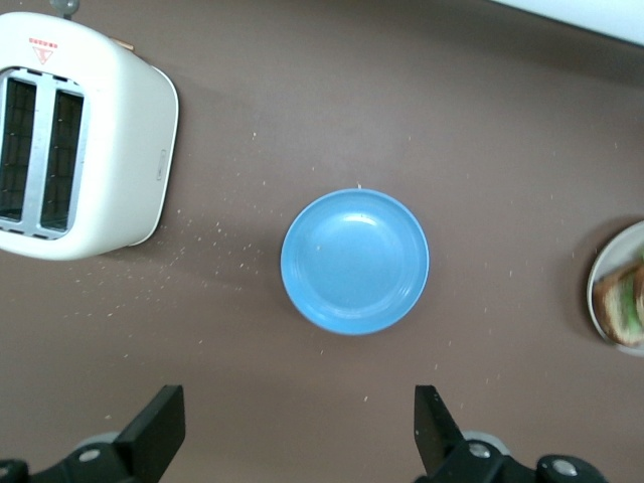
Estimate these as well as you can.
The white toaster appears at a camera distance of 34.8 cm.
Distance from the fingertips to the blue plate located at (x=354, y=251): 38.0 cm.
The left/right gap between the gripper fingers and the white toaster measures 20.1 cm left.
